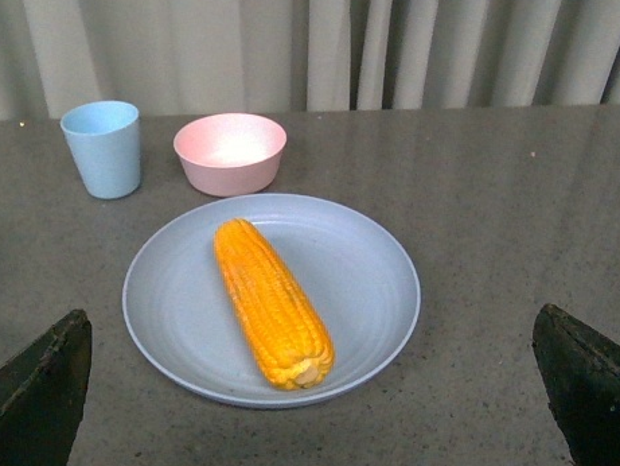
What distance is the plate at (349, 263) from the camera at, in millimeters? 461 mm
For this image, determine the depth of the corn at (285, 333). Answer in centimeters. 34.6 cm
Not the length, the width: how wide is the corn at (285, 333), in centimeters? 4.9 cm
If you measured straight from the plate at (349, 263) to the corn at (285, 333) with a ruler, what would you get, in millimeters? 133 mm
